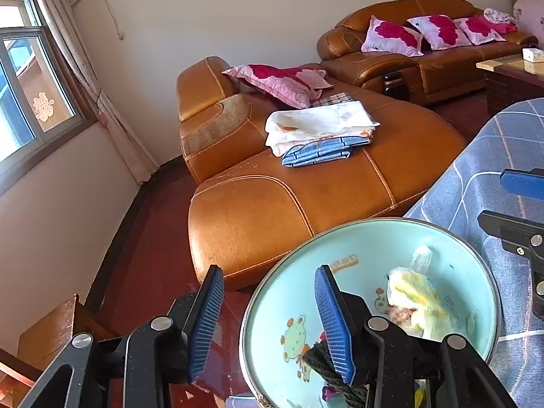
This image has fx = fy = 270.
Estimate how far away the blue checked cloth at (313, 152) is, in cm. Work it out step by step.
True span: about 29.1 cm
Edges: (281, 159), (370, 142)
Span in the image = sqrt((370 - 281)^2 + (159 - 142)^2) = 91 px
Depth = focal length * true span / span in the image = 270 * 29.1 / 91 = 86.3 cm
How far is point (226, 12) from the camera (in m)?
1.98
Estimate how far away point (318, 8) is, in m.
2.03
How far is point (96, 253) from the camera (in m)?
1.51
